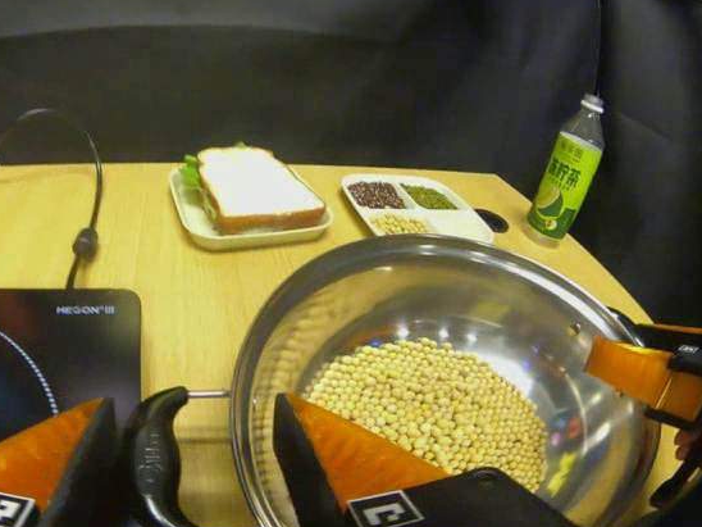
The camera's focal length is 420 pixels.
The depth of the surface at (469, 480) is 9 centimeters.
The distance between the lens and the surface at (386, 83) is 61 centimeters.
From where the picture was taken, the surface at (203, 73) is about 48 centimeters away.
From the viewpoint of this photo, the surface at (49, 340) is 17 centimeters away.
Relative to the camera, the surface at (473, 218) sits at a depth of 45 centimeters.
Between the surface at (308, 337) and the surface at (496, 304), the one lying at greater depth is the surface at (496, 304).
